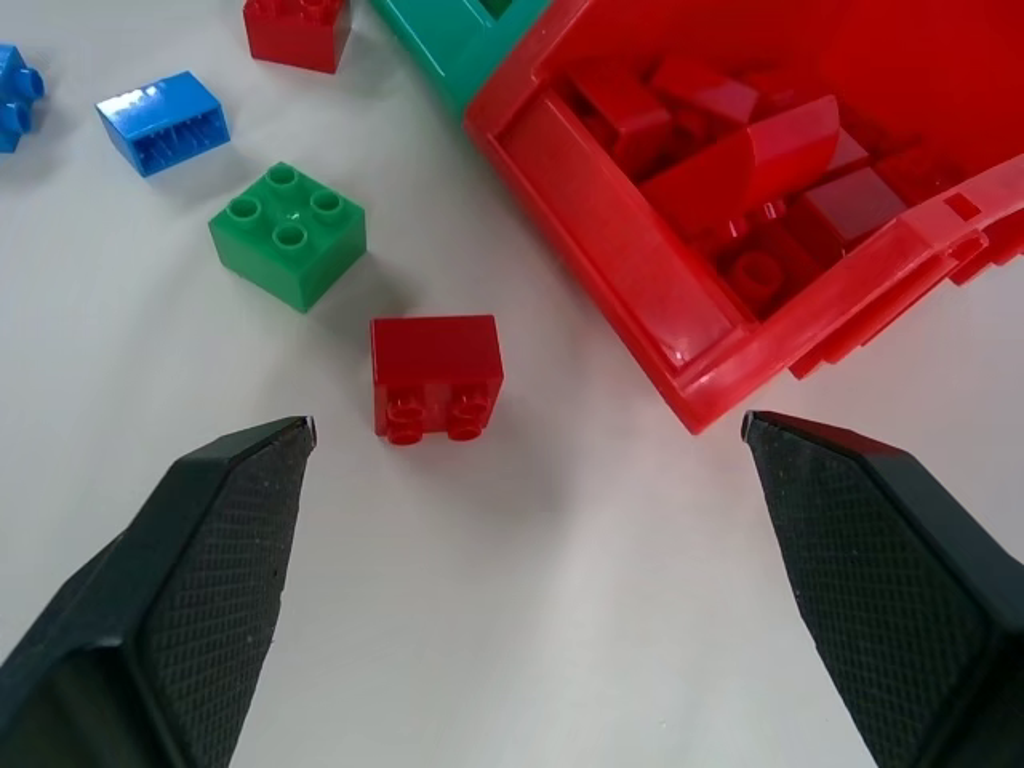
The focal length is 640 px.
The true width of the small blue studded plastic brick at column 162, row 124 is 0.034 meters.
